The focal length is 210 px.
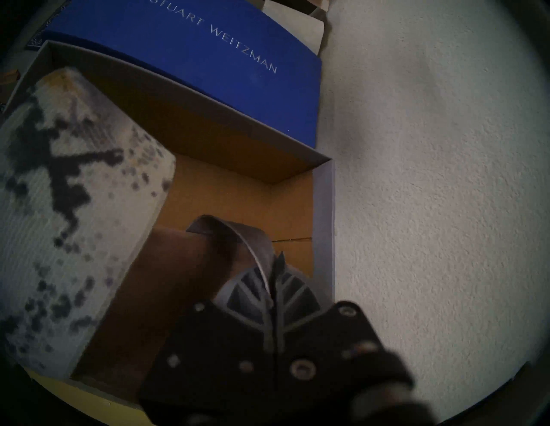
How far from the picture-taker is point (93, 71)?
0.12m

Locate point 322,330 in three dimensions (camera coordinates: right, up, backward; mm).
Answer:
(16, -38, -61)

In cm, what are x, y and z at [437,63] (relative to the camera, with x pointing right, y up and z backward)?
(18.7, 16.5, -19.0)

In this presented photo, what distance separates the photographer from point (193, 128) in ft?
0.62

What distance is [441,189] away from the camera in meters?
0.18

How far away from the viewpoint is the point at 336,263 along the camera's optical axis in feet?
0.87

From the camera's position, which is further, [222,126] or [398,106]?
[398,106]

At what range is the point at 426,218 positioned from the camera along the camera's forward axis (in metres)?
0.19

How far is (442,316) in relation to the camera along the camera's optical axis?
0.15 metres

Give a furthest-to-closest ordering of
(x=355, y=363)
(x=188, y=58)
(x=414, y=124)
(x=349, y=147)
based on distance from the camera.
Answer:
(x=349, y=147) → (x=414, y=124) → (x=188, y=58) → (x=355, y=363)

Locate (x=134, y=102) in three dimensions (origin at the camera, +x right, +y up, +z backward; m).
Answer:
(-0.113, 0.088, -0.155)

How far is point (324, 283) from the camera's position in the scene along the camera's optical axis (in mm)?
202

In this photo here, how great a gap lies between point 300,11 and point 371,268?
42.8cm

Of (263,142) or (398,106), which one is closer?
(263,142)

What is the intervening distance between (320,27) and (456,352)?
1.471ft

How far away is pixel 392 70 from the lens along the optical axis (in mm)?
243

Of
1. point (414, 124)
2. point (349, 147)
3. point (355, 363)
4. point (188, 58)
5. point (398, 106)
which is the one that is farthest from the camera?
point (349, 147)

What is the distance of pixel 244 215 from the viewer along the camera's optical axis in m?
0.27

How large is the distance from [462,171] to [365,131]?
0.439 ft

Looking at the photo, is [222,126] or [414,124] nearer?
[222,126]

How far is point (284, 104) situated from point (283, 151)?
6.0 centimetres

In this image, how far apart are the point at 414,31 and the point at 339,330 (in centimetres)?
35.5

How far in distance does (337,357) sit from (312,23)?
0.41 m
